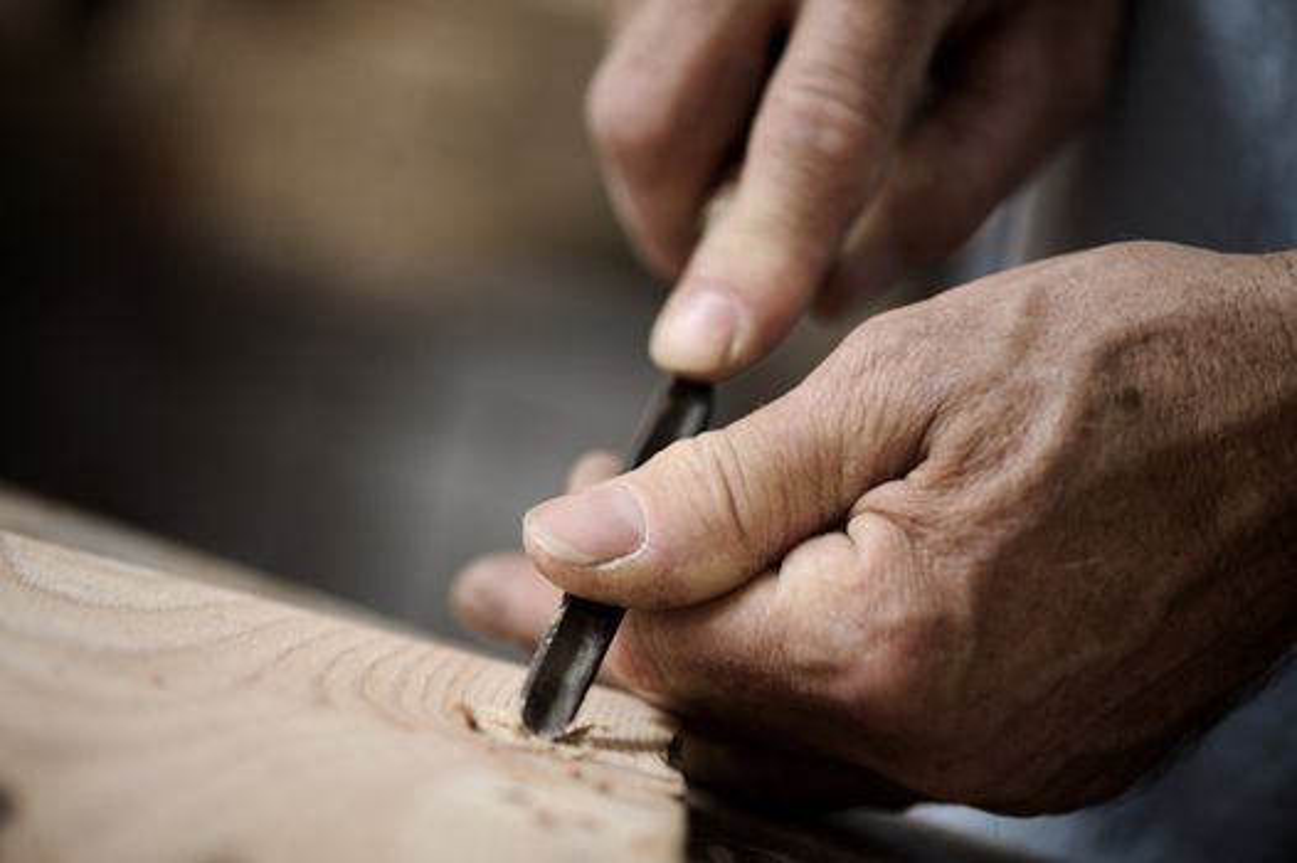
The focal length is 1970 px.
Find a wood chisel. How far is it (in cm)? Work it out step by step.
Position in the image: (595, 617)
Edge pixels: (536, 733), (691, 380)
Span in pixels = √((691 − 536)² + (733 − 380)²) = 386 px
True span ≈ 7.0 cm
Depth = focal length × true span / span in pixels = 1970 × 7.0 / 386 = 35.7 cm
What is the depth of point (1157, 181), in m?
0.518
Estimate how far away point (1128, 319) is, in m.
0.360
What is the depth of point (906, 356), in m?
0.356
